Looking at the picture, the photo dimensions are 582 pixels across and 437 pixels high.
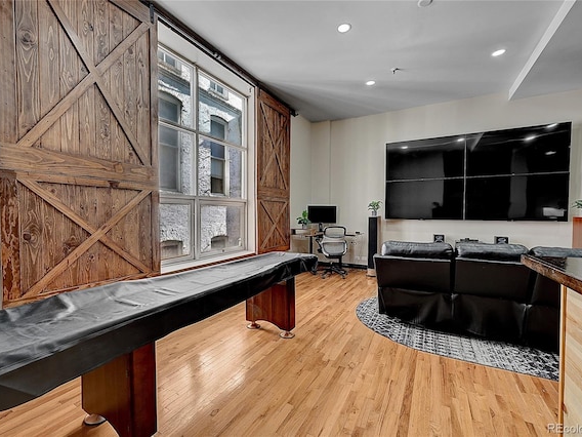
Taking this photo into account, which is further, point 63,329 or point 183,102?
point 183,102

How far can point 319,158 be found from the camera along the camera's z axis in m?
6.52

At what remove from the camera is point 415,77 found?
4.26m

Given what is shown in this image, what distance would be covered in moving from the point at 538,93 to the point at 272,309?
5396 millimetres

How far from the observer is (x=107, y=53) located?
8.10 feet

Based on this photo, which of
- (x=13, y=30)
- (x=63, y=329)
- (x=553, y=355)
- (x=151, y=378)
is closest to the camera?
(x=63, y=329)

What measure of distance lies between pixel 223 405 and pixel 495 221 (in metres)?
5.21

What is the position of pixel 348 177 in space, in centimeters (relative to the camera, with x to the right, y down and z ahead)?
(127, -90, 621)

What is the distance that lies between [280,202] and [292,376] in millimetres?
3619

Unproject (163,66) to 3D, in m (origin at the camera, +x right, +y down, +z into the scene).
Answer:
(-1.55, -1.84, 3.35)

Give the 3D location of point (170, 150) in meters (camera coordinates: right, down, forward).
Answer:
(-1.48, -0.84, 3.40)

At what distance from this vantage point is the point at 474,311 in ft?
8.77

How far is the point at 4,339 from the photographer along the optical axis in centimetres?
100

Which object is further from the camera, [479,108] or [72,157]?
[479,108]

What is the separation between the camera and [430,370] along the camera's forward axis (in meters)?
2.14

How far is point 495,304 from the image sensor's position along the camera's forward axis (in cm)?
257

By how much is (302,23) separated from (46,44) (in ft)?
7.64

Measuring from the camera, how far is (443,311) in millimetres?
2794

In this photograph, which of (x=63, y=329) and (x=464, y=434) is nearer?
(x=63, y=329)

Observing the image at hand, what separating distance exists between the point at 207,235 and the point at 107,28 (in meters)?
2.51

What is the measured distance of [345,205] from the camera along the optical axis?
6.25 m

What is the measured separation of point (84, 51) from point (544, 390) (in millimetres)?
4263

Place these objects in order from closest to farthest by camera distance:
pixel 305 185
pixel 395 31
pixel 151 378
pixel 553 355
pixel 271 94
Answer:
pixel 151 378 → pixel 553 355 → pixel 395 31 → pixel 271 94 → pixel 305 185
